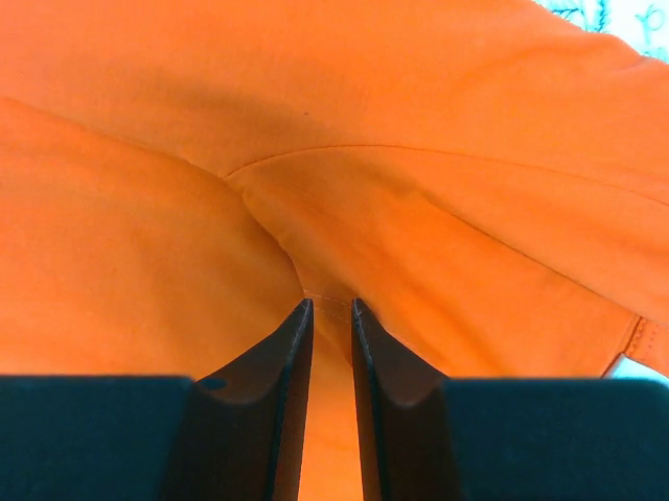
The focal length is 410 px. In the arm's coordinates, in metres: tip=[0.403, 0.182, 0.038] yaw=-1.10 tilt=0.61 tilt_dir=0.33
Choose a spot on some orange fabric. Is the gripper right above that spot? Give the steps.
Orange fabric: pixel (216, 162)
Going straight down, the gripper lands at: (327, 291)
Gap right in the picture: about -0.040 m
Gap up in the picture: about 0.052 m
Picture right, in the arm's axes = (cos(yaw), sin(yaw)) = (cos(-1.10), sin(-1.10)) = (0.454, -0.891)
Picture up, in the arm's axes = (-sin(yaw), cos(yaw)) = (0.891, 0.454)
Move = gap right * picture right + gap up * picture up = -0.040 * (0.454, -0.891) + 0.052 * (0.891, 0.454) = (0.028, 0.059) m
New position = tip + move = (0.403, 0.182) + (0.028, 0.059) = (0.431, 0.241) m
Distance to move = sqrt(0.028^2 + 0.059^2) = 0.065 m
Lined up (within 0.02 m)? 0.065 >= 0.02, so no
